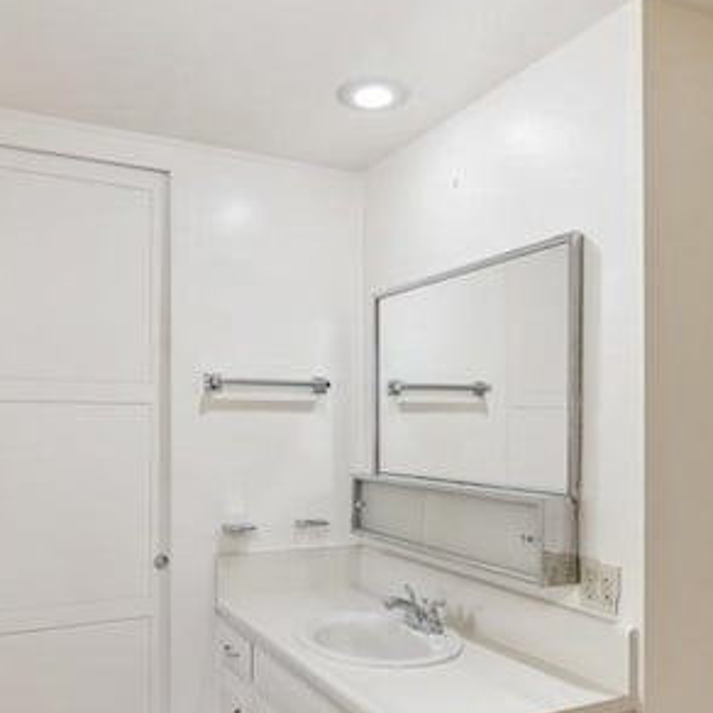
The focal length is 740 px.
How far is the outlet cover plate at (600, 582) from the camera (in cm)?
166.8
